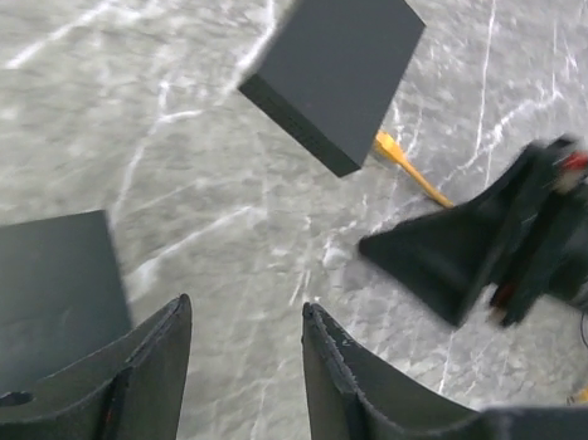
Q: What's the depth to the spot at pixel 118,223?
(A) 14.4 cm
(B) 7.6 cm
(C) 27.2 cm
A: C
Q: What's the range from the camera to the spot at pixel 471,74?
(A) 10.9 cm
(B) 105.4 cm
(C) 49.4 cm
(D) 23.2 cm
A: C
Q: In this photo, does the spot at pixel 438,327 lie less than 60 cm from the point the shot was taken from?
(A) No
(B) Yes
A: B
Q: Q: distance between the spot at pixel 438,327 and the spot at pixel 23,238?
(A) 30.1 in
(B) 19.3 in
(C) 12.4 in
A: C
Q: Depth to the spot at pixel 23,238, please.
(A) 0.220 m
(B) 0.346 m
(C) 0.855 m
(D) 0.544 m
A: A
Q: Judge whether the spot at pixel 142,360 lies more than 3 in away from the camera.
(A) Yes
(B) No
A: A
